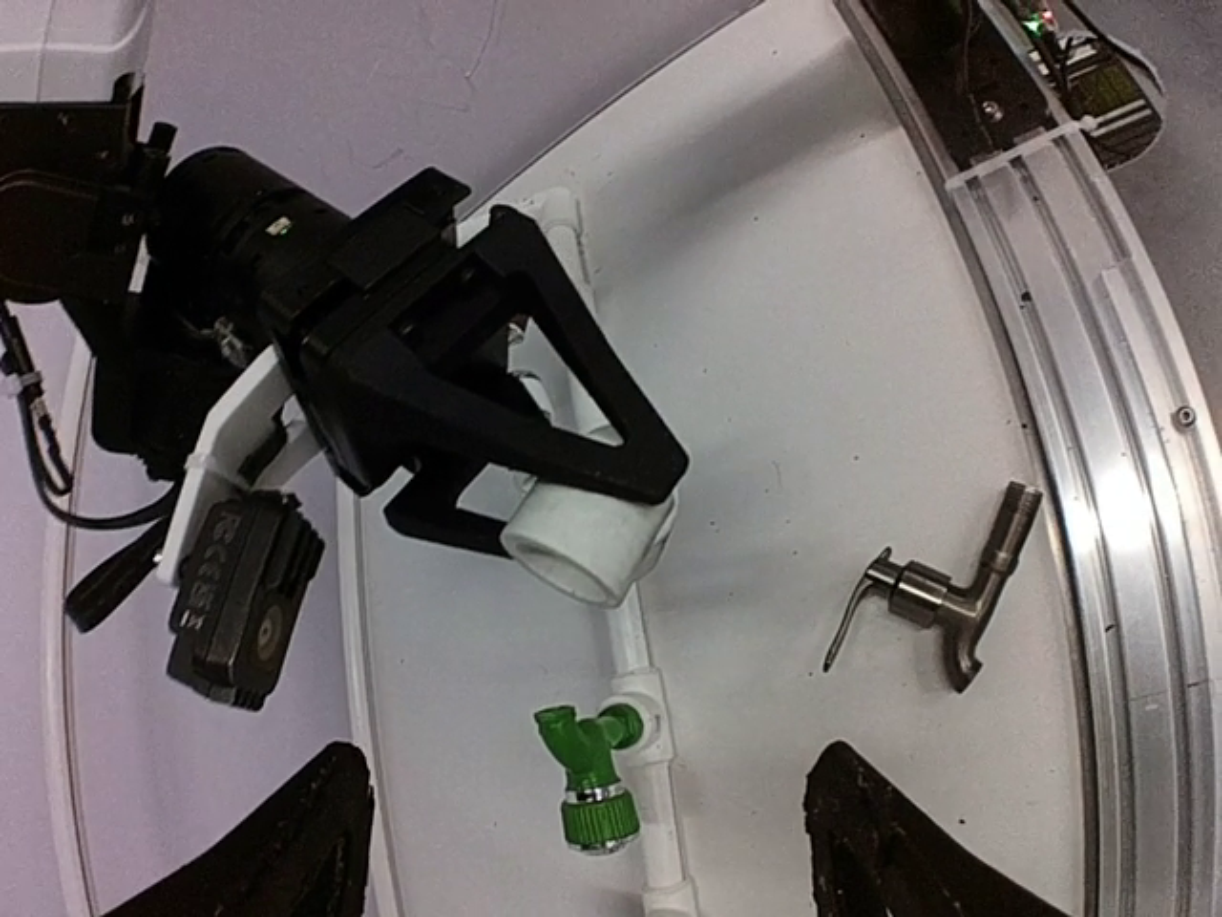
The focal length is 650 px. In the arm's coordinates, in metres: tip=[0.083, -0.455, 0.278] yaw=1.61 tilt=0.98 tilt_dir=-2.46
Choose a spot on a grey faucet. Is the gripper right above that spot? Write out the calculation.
Grey faucet: pixel (946, 595)
Where the gripper would land: (950, 657)
Offset right in the image ≈ 0.001 m
Offset up in the image ≈ 0.032 m
Image right, in the arm's axes = (cos(yaw), sin(yaw)) = (cos(1.61), sin(1.61)) = (-0.039, 0.999)
Image up, in the arm's axes = (-sin(yaw), cos(yaw)) = (-0.999, -0.039)
Move = offset right × image right + offset up × image up = 0.001 × (-0.039, 0.999) + 0.032 × (-0.999, -0.039) = (-0.032, 0.000) m
New position = tip + move = (0.083, -0.455) + (-0.032, 0.000) = (0.051, -0.455) m
Distance to move = √((-0.032)² + 0.000²) = 0.032 m
Lined up (within 0.02 m)? 0.032 ≥ 0.02, so no
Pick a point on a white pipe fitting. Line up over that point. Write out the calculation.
White pipe fitting: pixel (583, 533)
Where the gripper would land: (950, 657)
Offset right in the image ≈ -0.029 m
Offset up in the image ≈ 0.045 m
Image right, in the arm's axes = (cos(yaw), sin(yaw)) = (cos(1.61), sin(1.61)) = (-0.039, 0.999)
Image up, in the arm's axes = (-sin(yaw), cos(yaw)) = (-0.999, -0.039)
Move = offset right × image right + offset up × image up = -0.029 × (-0.039, 0.999) + 0.045 × (-0.999, -0.039) = (-0.044, -0.031) m
New position = tip + move = (0.083, -0.455) + (-0.044, -0.031) = (0.039, -0.486) m
Distance to move = √((-0.044)² + (-0.031)²) = 0.054 m
Lined up before moving (within 0.02 m)? 0.054 ≥ 0.02, so no
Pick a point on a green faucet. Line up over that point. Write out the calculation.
Green faucet: pixel (592, 774)
Where the gripper would land: (950, 657)
Offset right in the image ≈ -0.152 m
Offset up in the image ≈ -0.050 m
Image right, in the arm's axes = (cos(yaw), sin(yaw)) = (cos(1.61), sin(1.61)) = (-0.039, 0.999)
Image up, in the arm's axes = (-sin(yaw), cos(yaw)) = (-0.999, -0.039)
Move = offset right × image right + offset up × image up = -0.152 × (-0.039, 0.999) + (-0.050) × (-0.999, -0.039) = (0.056, -0.150) m
New position = tip + move = (0.083, -0.455) + (0.056, -0.150) = (0.139, -0.605) m
Distance to move = √(0.056² + (-0.150)²) = 0.160 m
Lined up before moving (within 0.02 m)? 0.160 ≥ 0.02, so no
